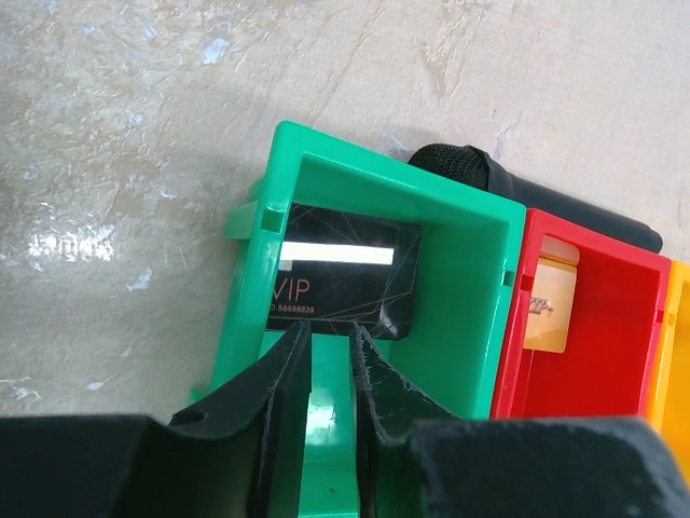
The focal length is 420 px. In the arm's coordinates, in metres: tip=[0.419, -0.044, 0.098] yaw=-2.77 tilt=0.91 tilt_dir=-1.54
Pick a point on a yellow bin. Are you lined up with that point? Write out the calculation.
Yellow bin: at (666, 369)
Going straight down, the gripper lands at: (287, 314)
Gap right in the image ≈ 0.216 m
Gap up in the image ≈ -0.039 m
Image right, in the arm's axes = (cos(yaw), sin(yaw)) = (cos(-2.77), sin(-2.77)) = (-0.932, -0.363)
Image up, in the arm's axes = (-sin(yaw), cos(yaw)) = (0.363, -0.932)
Move = gap right · image right + gap up · image up = 0.216 · (-0.932, -0.363) + (-0.039) · (0.363, -0.932) = (-0.215, -0.042) m
Goal = tip + move = (0.419, -0.044) + (-0.215, -0.042) = (0.204, -0.086) m
Length of the move = √((-0.215)² + (-0.042)²) = 0.219 m
Lined up (within 0.02 m)? 0.219 ≥ 0.02, so no
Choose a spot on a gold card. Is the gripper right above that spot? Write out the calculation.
Gold card: at (554, 280)
Going straight down, the gripper lands at: (287, 314)
Gap right in the image ≈ 0.177 m
Gap up in the image ≈ 0.013 m
Image right, in the arm's axes = (cos(yaw), sin(yaw)) = (cos(-2.77), sin(-2.77)) = (-0.932, -0.363)
Image up, in the arm's axes = (-sin(yaw), cos(yaw)) = (0.363, -0.932)
Move = gap right · image right + gap up · image up = 0.177 · (-0.932, -0.363) + 0.013 · (0.363, -0.932) = (-0.160, -0.076) m
Goal = tip + move = (0.419, -0.044) + (-0.160, -0.076) = (0.259, -0.120) m
Length of the move = √((-0.160)² + (-0.076)²) = 0.177 m
Lined up (within 0.02 m)? 0.177 ≥ 0.02, so no
